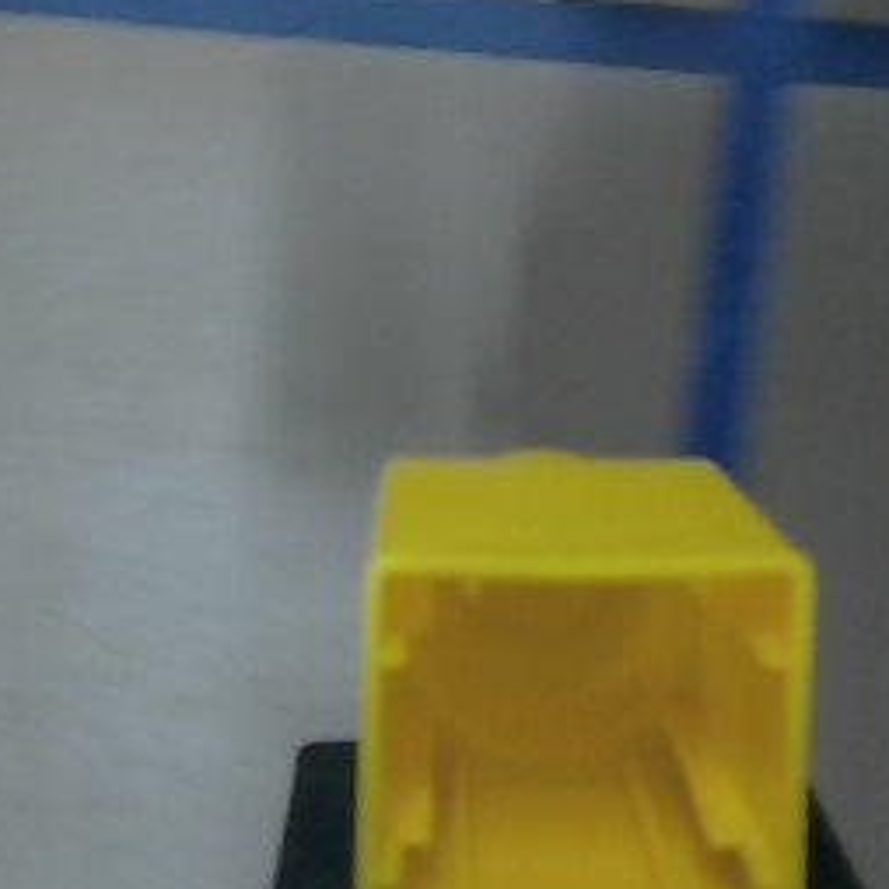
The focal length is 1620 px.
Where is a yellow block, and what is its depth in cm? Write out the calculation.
Location: (586, 761)
Opposite edges: (357, 759), (805, 773)
Apparent size = √((805 − 357)² + (773 − 759)²) = 448 px
True size ≈ 4.2 cm
Depth = focal length × true size / apparent size = 1620 × 4.2 / 448 = 15.2 cm
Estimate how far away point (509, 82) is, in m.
0.26
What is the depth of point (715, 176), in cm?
25.6
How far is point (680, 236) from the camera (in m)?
0.26
